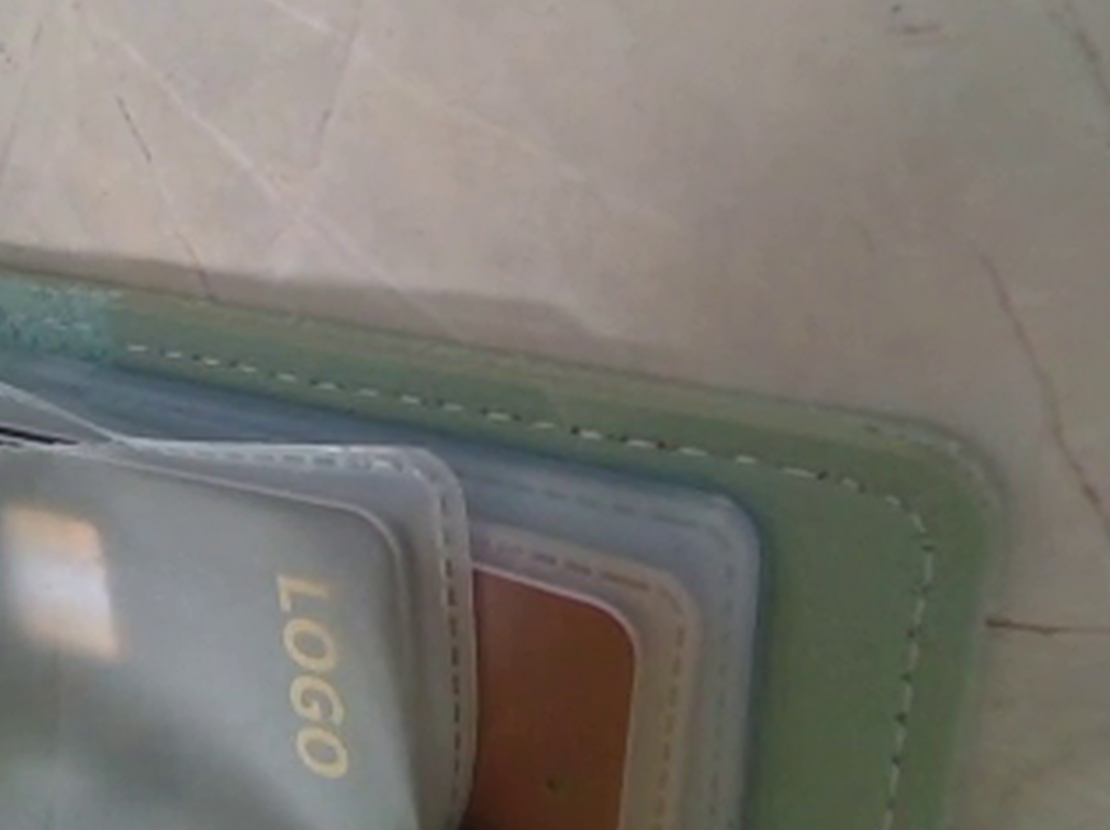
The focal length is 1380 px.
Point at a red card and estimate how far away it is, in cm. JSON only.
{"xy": [555, 695], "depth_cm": 8.8}
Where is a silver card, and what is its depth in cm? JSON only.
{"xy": [85, 695], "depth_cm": 9.9}
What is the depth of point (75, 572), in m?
0.095
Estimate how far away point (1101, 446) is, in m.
0.070
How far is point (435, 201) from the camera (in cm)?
8.2
